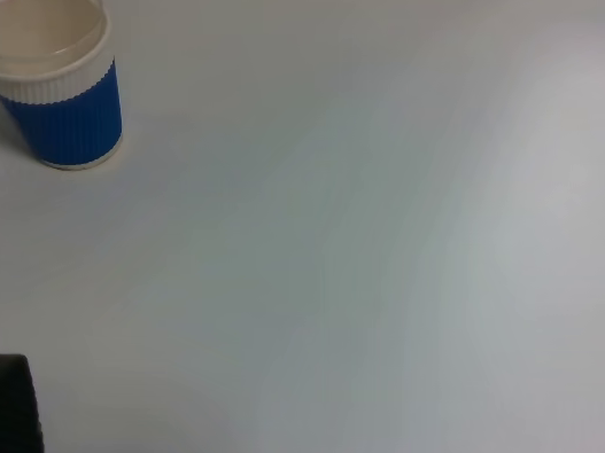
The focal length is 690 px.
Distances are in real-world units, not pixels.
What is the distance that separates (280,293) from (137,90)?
192 millimetres

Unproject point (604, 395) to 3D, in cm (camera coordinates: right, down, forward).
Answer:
(15.5, 8.7, 35.6)

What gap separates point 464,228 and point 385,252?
0.053 m

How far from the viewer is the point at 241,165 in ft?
1.457

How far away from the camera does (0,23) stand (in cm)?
37.9

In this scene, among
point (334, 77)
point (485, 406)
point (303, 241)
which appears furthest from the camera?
point (334, 77)

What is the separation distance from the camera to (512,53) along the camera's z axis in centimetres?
52.1

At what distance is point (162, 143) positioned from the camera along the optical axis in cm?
45.3

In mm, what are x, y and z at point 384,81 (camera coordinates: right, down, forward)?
(58, -103, 497)

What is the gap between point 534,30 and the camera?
1.763 feet

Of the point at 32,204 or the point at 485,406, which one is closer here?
the point at 485,406

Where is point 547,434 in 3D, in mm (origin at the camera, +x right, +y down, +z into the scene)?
(121, 103, 343)

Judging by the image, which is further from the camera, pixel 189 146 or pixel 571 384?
pixel 189 146

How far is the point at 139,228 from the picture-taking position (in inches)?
16.20

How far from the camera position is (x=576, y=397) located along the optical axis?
35.5 centimetres

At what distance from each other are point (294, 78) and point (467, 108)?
12.4 centimetres

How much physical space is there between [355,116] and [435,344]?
0.178m

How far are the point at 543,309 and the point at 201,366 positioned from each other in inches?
7.52

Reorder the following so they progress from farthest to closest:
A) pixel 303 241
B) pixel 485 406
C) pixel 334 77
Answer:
pixel 334 77 → pixel 303 241 → pixel 485 406

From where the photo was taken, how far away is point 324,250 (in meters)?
0.406

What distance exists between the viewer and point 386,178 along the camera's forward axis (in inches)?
17.41

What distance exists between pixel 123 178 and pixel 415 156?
187 mm

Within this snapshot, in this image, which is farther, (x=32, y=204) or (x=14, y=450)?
(x=32, y=204)
